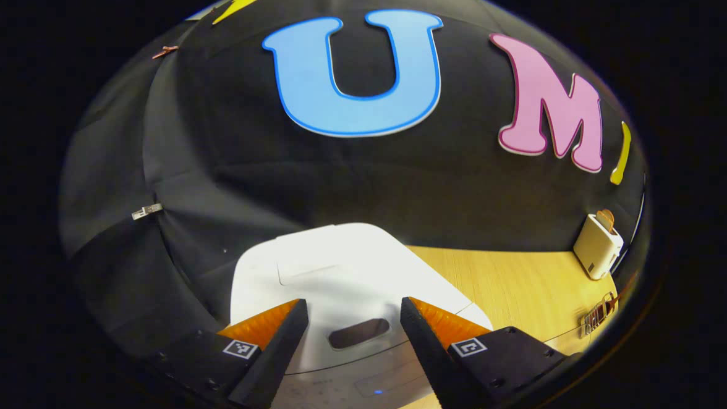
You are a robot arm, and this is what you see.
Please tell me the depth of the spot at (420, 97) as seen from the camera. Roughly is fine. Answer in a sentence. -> Its depth is about 10 in.
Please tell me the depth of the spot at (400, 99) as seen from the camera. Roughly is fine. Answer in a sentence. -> Its depth is about 11 in.
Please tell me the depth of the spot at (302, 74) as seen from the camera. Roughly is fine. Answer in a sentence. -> Its depth is about 11 in.
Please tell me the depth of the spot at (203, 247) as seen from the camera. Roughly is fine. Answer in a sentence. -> Its depth is about 18 in.
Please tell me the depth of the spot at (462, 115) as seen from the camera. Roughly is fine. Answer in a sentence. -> Its depth is about 11 in.
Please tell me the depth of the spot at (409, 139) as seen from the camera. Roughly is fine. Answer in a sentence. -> Its depth is about 12 in.
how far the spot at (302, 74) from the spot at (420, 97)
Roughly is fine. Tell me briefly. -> Just about 8 in.
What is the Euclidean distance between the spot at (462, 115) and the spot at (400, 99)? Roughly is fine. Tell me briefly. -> Roughly 4 in.
